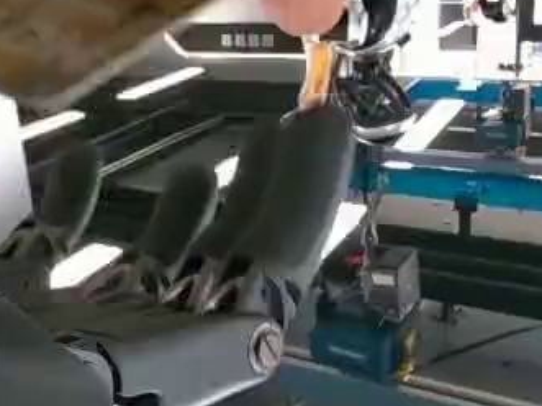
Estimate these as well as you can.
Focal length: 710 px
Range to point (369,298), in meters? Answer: 2.18 m
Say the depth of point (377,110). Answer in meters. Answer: 2.06 m
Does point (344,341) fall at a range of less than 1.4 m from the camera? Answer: no
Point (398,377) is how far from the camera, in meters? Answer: 2.26 m
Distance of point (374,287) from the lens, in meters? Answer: 2.15 m
